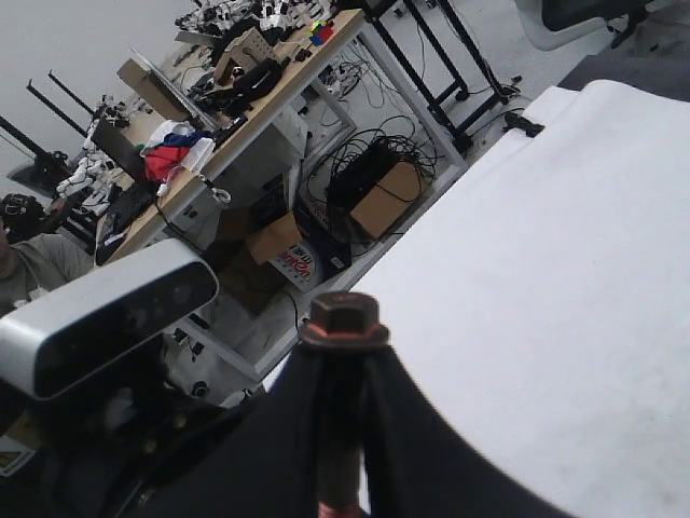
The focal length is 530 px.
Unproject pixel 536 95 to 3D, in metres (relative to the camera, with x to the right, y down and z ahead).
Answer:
(0.737, -0.548, 2.074)

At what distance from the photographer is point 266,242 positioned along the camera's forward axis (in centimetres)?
203.2

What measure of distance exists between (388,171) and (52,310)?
1904 millimetres

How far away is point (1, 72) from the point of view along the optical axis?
11.315 ft

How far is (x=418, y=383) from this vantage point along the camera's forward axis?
0.580 metres

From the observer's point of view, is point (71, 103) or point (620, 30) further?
point (71, 103)

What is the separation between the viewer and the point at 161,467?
17.8cm

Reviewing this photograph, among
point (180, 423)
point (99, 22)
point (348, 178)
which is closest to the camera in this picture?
point (180, 423)

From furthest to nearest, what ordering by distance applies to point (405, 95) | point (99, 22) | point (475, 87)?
point (99, 22), point (475, 87), point (405, 95)

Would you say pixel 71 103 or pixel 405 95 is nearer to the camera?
pixel 405 95

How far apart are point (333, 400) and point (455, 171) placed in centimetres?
203.9

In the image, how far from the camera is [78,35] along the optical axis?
3556 mm

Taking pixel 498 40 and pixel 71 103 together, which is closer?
pixel 498 40

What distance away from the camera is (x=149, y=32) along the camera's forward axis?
3.713m

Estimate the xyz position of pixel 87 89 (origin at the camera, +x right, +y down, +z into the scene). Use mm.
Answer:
(-1781, -1011, 3669)

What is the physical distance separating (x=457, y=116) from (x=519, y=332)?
194.1cm

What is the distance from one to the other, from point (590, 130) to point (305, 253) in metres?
1.526

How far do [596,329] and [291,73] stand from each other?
1.437 metres

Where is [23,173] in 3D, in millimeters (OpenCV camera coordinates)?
(-1743, -339, 2873)

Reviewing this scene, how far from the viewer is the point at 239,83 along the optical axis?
179.0cm

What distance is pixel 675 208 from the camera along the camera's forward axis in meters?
0.518

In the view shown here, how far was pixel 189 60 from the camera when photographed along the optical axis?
136.50 inches

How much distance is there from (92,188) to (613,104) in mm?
2235
